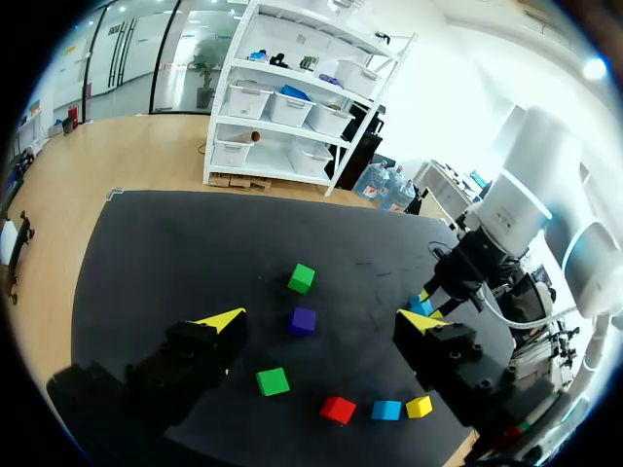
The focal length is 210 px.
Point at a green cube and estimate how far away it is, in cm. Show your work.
Location: (301, 278)
Opposite edges: (296, 291), (306, 266)
Size in the image = sqrt((306 - 296)^2 + (291 - 266)^2) = 27 px
Physical size ≈ 4.1 cm
Depth = focal length * physical size / size in the image = 210 * 4.1 / 27 = 31.9 cm
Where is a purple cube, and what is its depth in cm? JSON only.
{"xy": [303, 321], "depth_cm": 25.2}
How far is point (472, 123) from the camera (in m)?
2.165
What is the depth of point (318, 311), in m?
0.305
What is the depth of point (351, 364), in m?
0.262
